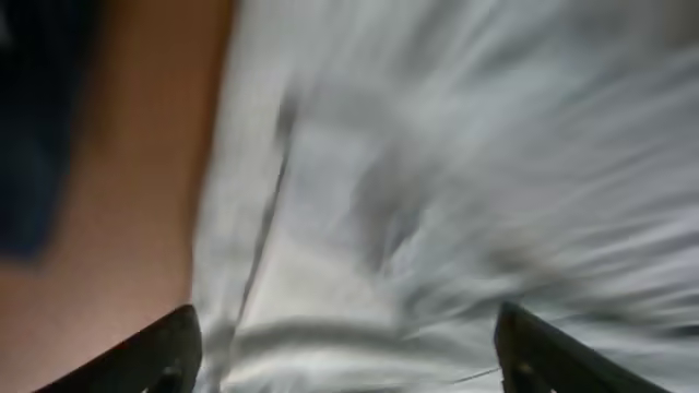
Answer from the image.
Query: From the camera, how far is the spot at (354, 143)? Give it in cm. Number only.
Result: 18.2
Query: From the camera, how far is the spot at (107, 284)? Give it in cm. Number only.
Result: 19.3
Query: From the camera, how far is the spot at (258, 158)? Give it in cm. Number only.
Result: 18.2
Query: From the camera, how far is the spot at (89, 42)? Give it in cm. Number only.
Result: 15.8
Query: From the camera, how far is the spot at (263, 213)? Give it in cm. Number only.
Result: 18.9
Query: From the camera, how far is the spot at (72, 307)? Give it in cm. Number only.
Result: 19.4
